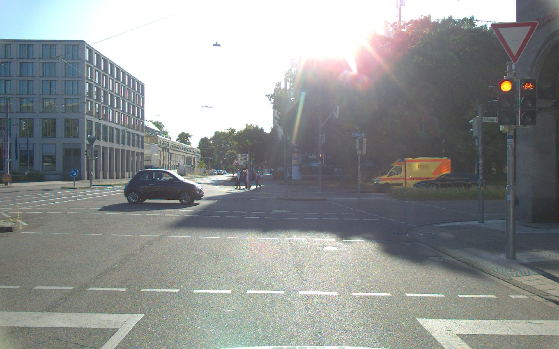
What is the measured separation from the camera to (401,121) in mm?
42507

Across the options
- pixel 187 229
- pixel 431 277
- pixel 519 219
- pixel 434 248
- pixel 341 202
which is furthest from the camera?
pixel 341 202

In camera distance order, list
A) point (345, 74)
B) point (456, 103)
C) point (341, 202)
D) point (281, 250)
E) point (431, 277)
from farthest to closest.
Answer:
1. point (345, 74)
2. point (456, 103)
3. point (341, 202)
4. point (281, 250)
5. point (431, 277)

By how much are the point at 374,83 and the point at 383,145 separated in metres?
6.89

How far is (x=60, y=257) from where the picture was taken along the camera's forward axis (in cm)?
841

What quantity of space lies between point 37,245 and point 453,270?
8.01 metres

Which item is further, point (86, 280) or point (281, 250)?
point (281, 250)

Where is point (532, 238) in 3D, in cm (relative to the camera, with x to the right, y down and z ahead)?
(558, 142, 1059)

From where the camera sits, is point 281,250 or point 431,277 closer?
point 431,277

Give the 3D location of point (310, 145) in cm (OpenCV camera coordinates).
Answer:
(254, -242, 4558)

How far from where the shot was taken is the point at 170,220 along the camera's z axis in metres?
14.7

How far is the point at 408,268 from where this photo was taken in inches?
316

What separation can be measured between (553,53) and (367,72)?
102 ft

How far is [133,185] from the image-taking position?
21.0 m

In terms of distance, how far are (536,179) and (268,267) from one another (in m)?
9.69

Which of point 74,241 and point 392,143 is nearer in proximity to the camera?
point 74,241

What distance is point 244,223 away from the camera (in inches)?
572

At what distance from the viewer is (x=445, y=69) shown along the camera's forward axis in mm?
42022

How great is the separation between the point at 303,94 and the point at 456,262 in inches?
1927

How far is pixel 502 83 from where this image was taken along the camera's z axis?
851cm

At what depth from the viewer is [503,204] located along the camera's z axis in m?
21.8

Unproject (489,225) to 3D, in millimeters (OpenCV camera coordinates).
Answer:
(5887, 1462, 13472)

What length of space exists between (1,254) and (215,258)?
151 inches
